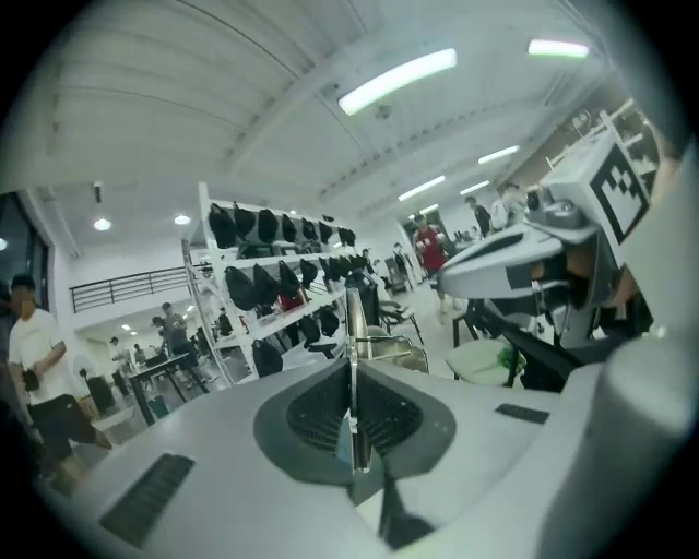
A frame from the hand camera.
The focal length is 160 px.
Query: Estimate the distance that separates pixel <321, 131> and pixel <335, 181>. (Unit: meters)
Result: ~1.267 m.
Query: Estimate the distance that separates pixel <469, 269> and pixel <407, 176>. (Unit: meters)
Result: ~4.452 m.
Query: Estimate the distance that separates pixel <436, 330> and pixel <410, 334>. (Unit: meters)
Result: ~0.415 m.
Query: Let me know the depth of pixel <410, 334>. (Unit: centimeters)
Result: ~247.1 cm.
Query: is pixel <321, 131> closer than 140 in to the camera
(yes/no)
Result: Yes.
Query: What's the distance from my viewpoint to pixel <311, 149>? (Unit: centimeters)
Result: ~186.4 cm.
